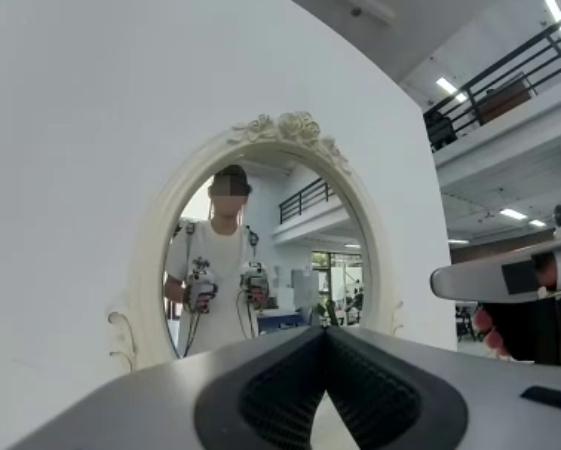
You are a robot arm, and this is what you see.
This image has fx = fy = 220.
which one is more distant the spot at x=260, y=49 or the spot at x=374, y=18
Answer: spot at x=374, y=18
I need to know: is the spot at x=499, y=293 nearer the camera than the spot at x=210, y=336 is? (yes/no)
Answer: Yes.
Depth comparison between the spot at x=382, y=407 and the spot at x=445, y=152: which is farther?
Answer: spot at x=445, y=152
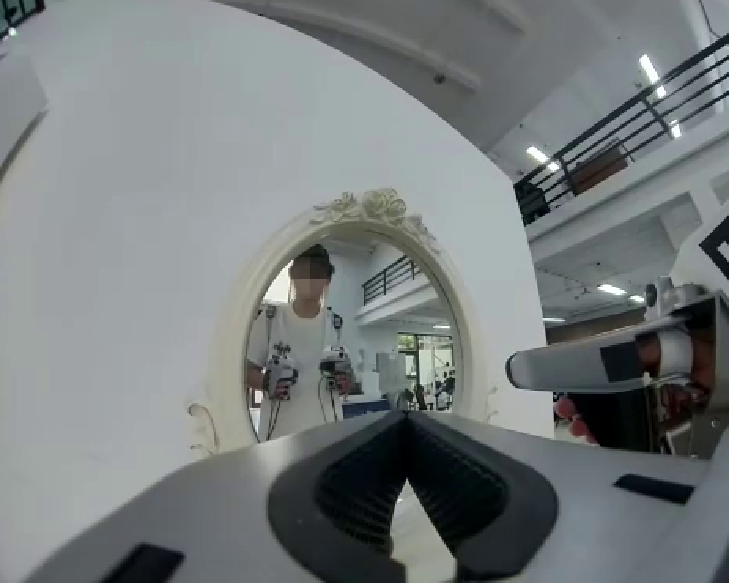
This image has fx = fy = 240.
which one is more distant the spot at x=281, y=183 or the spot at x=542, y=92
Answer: spot at x=542, y=92
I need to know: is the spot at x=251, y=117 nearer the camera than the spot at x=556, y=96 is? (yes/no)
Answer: Yes.
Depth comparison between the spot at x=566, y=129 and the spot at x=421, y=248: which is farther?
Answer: spot at x=566, y=129
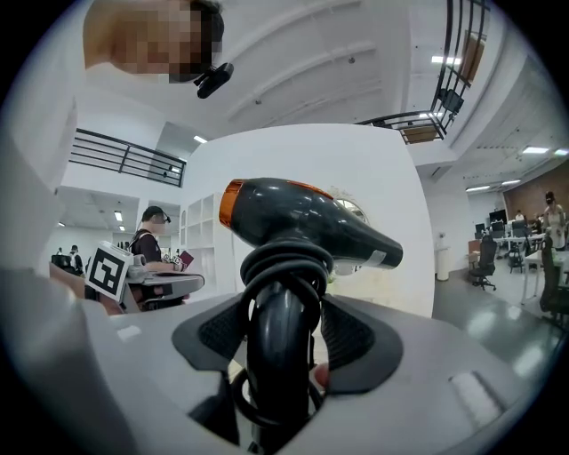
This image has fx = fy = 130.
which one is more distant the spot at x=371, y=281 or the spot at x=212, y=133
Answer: spot at x=212, y=133
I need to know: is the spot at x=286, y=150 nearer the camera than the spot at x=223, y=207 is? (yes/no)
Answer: No.
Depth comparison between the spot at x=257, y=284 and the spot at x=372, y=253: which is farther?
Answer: spot at x=372, y=253
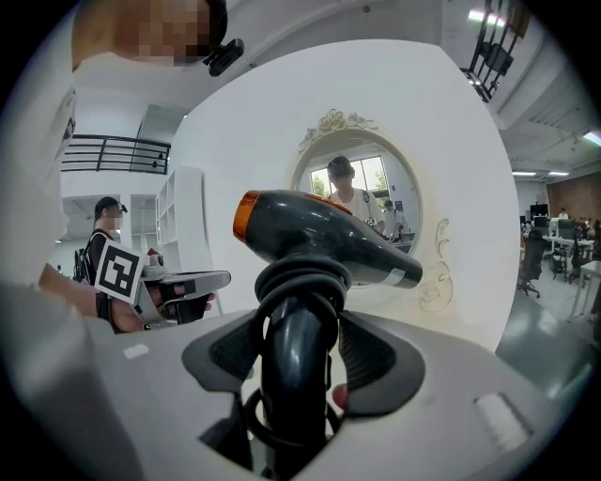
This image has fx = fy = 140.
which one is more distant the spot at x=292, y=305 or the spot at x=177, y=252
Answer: spot at x=177, y=252
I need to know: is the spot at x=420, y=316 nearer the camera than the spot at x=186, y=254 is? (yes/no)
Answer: Yes.
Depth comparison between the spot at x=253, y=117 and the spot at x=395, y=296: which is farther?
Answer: spot at x=253, y=117
